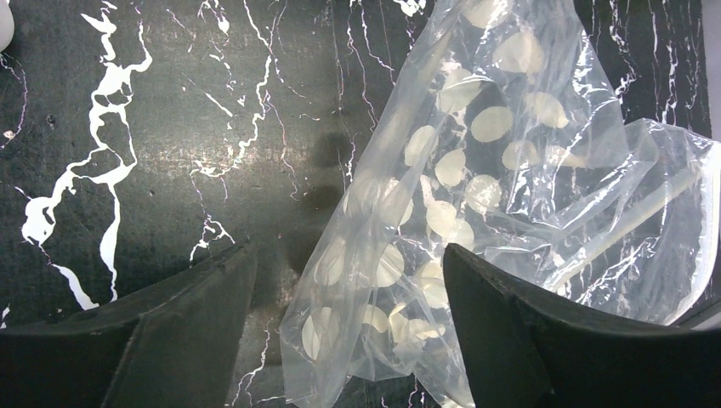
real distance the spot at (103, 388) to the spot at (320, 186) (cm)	17.1
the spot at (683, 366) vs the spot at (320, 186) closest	spot at (683, 366)
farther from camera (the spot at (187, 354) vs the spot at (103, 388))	spot at (187, 354)
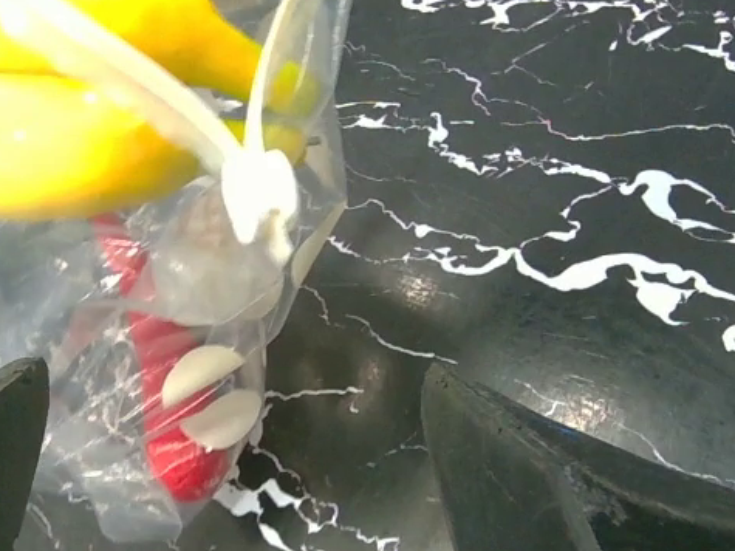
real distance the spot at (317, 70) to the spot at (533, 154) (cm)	16.9
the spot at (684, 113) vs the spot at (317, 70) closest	spot at (317, 70)
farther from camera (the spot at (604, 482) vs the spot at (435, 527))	spot at (435, 527)
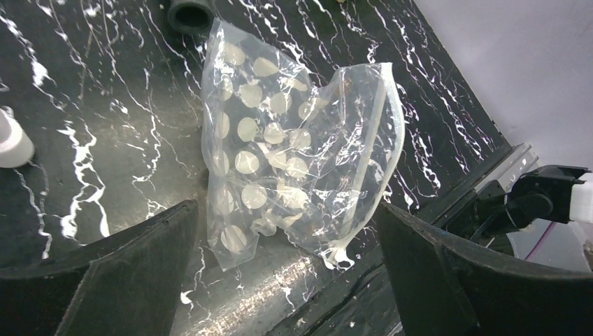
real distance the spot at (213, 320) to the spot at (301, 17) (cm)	46.1
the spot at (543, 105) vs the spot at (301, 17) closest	spot at (301, 17)
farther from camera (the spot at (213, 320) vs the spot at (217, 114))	spot at (213, 320)
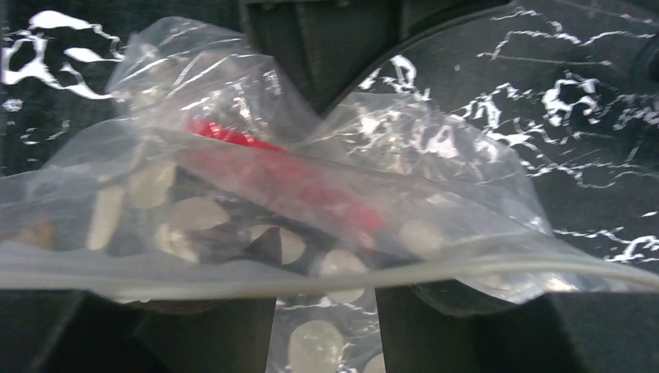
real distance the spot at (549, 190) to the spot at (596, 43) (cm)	10.3
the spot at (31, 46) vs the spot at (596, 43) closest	spot at (31, 46)
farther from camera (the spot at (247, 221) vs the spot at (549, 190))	spot at (549, 190)
